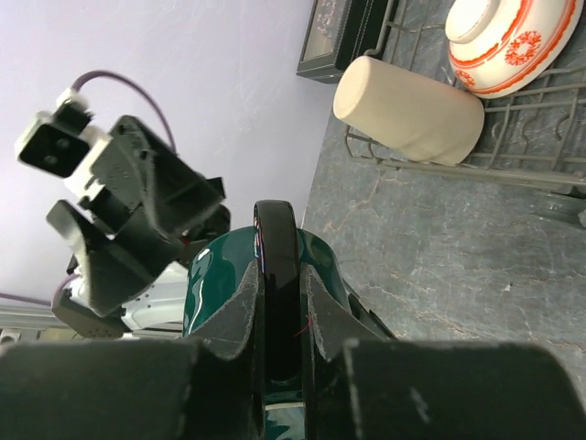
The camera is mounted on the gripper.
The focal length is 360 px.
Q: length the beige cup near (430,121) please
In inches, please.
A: 5.7
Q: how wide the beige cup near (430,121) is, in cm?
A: 7.1
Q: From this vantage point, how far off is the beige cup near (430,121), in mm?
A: 330
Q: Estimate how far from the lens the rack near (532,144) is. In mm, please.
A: 307
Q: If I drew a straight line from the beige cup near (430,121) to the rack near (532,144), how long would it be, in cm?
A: 8.7
